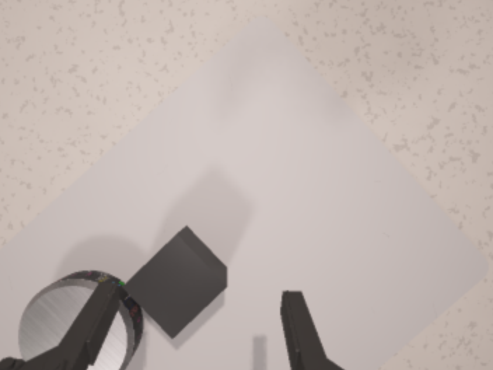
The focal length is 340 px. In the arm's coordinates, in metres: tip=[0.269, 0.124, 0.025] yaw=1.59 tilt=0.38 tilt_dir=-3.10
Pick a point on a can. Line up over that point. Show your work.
Can: at (60, 311)
Where the gripper would land: (212, 251)
Error right in the picture ≈ -0.105 m
Error up in the picture ≈ -0.041 m
Picture right, in the arm's axes = (cos(yaw), sin(yaw)) = (cos(1.59), sin(1.59)) = (-0.019, 1.000)
Picture up, in the arm's axes = (-sin(yaw), cos(yaw)) = (-1.000, -0.019)
Move = error right · picture right + error up · picture up = -0.105 · (-0.019, 1.000) + (-0.041) · (-1.000, -0.019) = (0.043, -0.104) m
New position = tip + move = (0.269, 0.124) + (0.043, -0.104) = (0.312, 0.020) m
Length of the move = √(0.043² + (-0.104)²) = 0.113 m
Lined up before the move (within 0.02 m)? 0.113 ≥ 0.02, so no
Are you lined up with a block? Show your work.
Block: at (178, 282)
Where the gripper would land: (212, 251)
Error right in the picture ≈ -0.019 m
Error up in the picture ≈ -0.012 m
Picture right, in the arm's axes = (cos(yaw), sin(yaw)) = (cos(1.59), sin(1.59)) = (-0.019, 1.000)
Picture up, in the arm's axes = (-sin(yaw), cos(yaw)) = (-1.000, -0.019)
Move = error right · picture right + error up · picture up = -0.019 · (-0.019, 1.000) + (-0.012) · (-1.000, -0.019) = (0.012, -0.019) m
New position = tip + move = (0.269, 0.124) + (0.012, -0.019) = (0.281, 0.105) m
Length of the move = √(0.012² + (-0.019)²) = 0.022 m
Lined up (within 0.02 m)? 0.022 ≥ 0.02, so no
